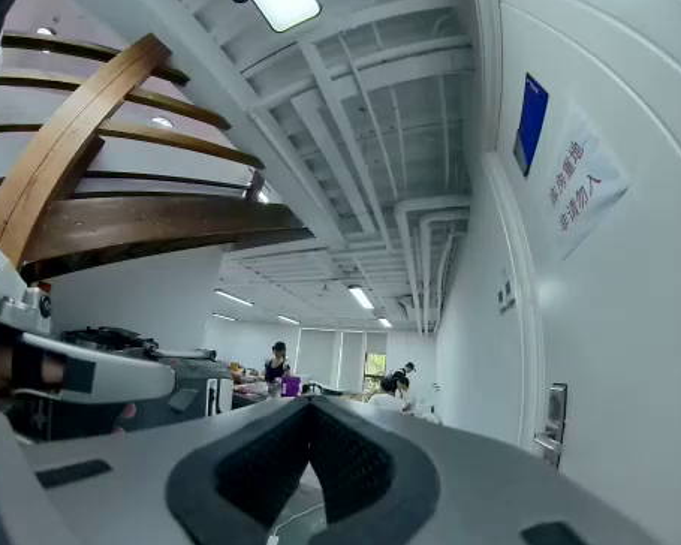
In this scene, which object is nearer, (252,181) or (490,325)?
(490,325)

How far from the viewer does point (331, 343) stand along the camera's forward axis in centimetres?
475.6

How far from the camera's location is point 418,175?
5.506 feet

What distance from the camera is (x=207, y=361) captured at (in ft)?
3.622

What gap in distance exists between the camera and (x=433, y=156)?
4.867 ft

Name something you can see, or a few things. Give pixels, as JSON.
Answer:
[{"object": "lock plate", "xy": [559, 416]}]

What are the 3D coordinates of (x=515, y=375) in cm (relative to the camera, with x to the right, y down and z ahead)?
(65.8, 36.3, 69.5)

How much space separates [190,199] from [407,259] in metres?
1.890

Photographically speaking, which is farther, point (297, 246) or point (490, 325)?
point (297, 246)

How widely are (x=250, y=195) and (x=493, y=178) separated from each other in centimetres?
309.9

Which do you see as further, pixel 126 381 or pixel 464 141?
pixel 464 141

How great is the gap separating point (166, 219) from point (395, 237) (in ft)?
6.789

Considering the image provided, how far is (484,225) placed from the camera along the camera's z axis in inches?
45.21

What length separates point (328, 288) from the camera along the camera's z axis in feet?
11.977

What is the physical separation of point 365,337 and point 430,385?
1682 mm

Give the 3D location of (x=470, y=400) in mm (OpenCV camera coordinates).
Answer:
(944, 882, 1373)

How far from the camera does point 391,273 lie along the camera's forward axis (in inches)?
130.89

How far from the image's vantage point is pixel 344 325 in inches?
189.38
